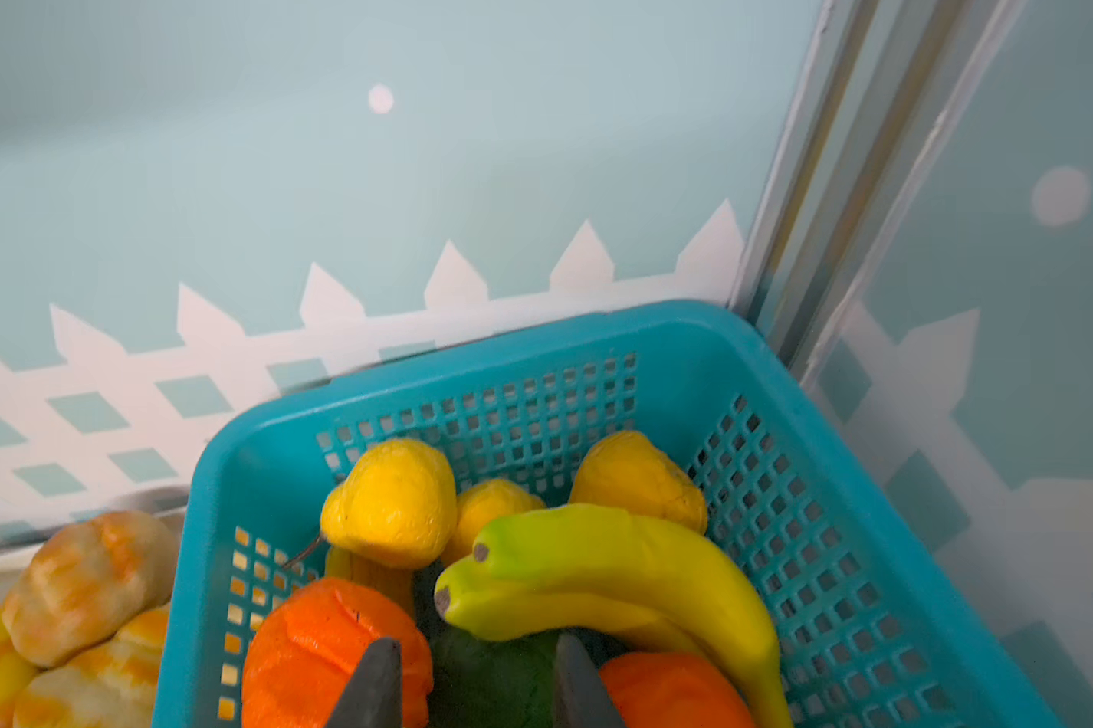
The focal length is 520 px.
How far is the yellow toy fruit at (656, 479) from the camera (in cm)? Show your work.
Actual size ≈ 5.8 cm
Edges: (582, 462), (699, 490)
Apparent size = sqrt((699 - 582)^2 + (490 - 462)^2) = 120 px
Distance = focal length * actual size / apparent size = 520 * 5.8 / 120 = 25.1 cm
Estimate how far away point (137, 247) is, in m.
0.22
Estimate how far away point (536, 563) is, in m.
0.17
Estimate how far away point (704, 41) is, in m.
0.18
